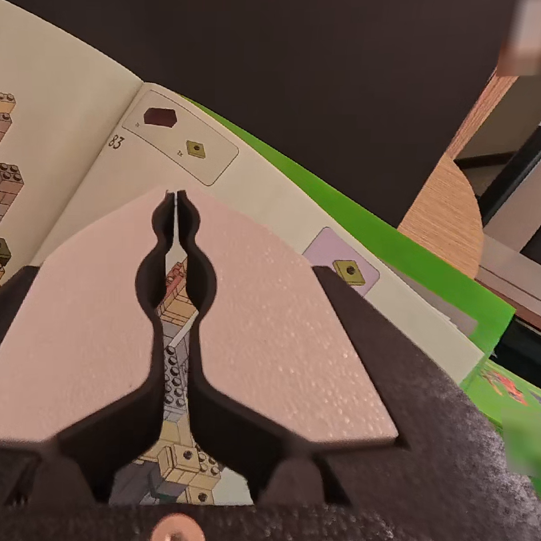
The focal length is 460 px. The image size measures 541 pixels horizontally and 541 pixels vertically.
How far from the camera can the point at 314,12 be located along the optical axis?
0.204 meters

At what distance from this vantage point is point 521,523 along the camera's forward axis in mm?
66

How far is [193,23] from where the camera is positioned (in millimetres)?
199

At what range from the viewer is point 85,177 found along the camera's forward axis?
0.619 ft

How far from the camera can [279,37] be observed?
0.203m

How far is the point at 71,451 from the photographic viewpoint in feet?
0.206

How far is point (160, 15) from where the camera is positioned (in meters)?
0.198

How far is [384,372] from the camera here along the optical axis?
0.081 meters

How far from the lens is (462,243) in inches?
8.47
